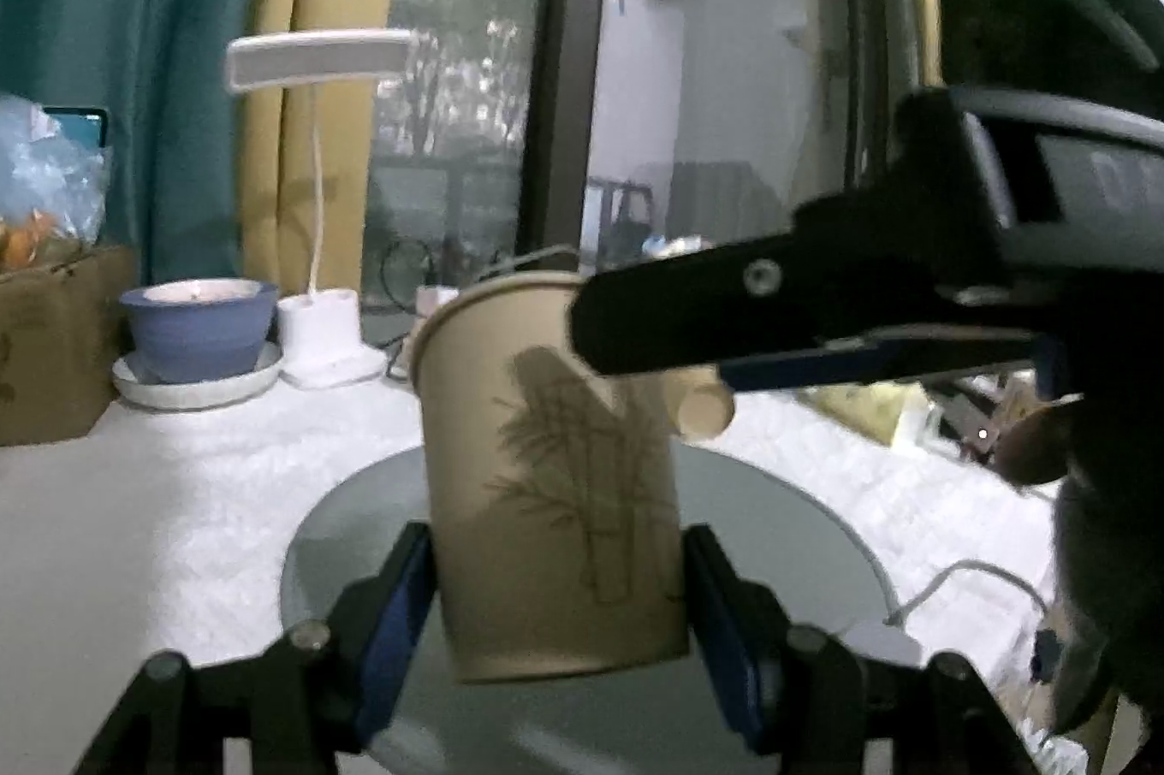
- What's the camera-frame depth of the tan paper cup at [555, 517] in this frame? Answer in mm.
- 93 mm
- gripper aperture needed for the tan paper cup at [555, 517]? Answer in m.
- 0.050 m
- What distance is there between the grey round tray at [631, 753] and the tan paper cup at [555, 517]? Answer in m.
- 0.107 m
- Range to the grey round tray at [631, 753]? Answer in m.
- 0.141 m
